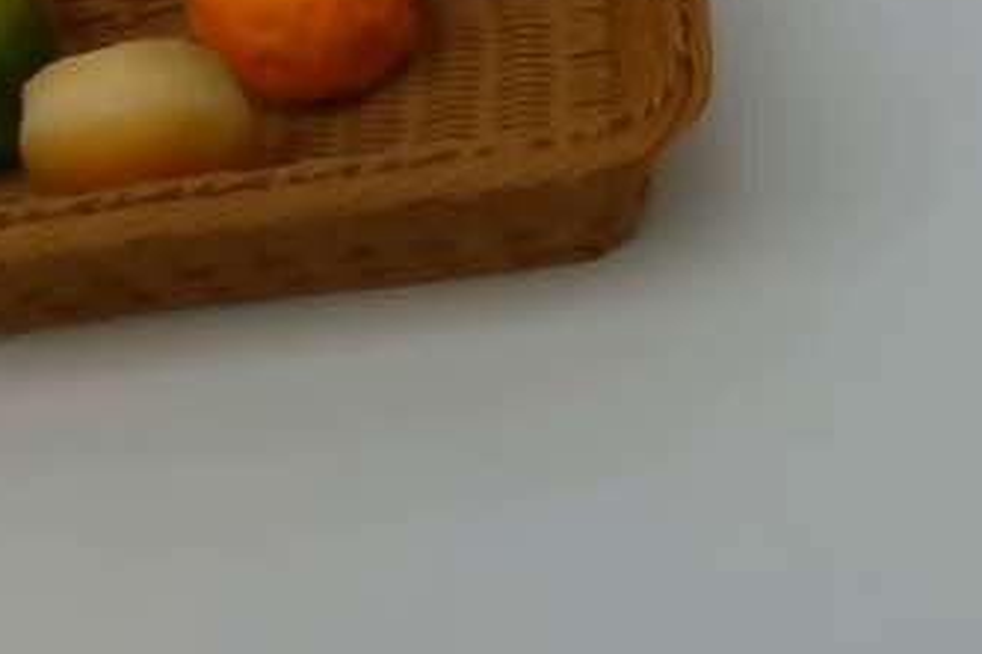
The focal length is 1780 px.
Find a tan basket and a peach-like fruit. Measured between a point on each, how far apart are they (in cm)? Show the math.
Tan basket: pixel (291, 232), depth ≈ 50.9 cm
Peach-like fruit: pixel (134, 113), depth ≈ 50.5 cm
Offset across the image ≈ 5.4 cm
Depth offset = 50.9 − 50.5 = 0.4 cm
Total distance = √(offset across the image² + depth offset²) = √(5.4² + 0.4²) = 5.4 cm
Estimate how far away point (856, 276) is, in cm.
53.1
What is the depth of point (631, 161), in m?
0.48
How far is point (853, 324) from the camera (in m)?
0.52
